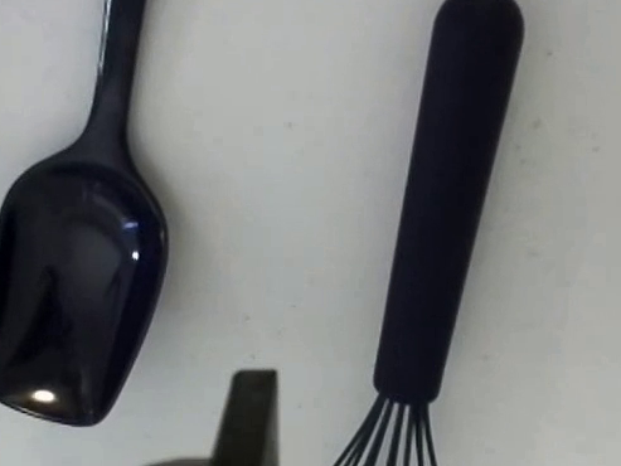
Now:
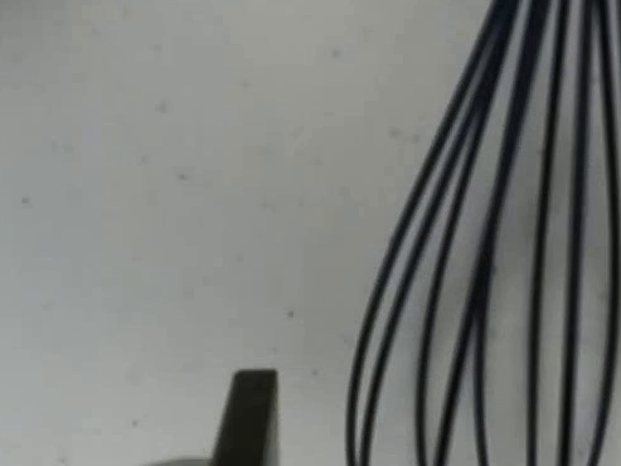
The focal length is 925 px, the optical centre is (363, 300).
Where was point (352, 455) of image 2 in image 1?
out of view
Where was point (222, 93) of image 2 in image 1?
hidden
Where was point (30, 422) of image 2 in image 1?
out of view
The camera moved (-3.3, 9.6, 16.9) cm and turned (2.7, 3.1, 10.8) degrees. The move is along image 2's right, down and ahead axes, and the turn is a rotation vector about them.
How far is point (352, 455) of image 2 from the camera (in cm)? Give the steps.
In image 1: out of view, so can't triangulate
Depth by eye ≈ 18.9 cm
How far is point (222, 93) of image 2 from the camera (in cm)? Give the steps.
In image 1: hidden, so can't triangulate
Depth by eye ≈ 15.8 cm
